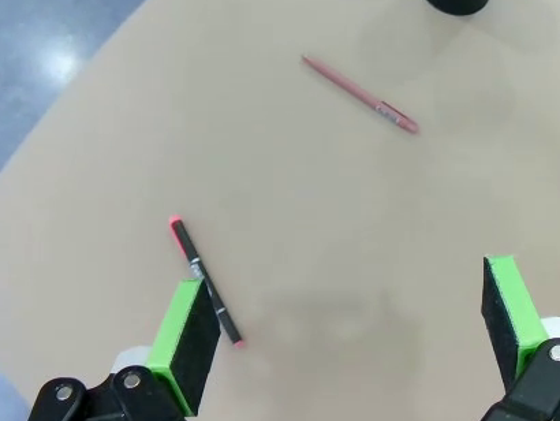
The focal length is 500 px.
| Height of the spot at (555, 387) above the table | 36.5 centimeters |
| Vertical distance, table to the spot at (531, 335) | 34.8 centimeters |
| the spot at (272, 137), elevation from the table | 0.0 centimeters |
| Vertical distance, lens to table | 46.0 centimeters |
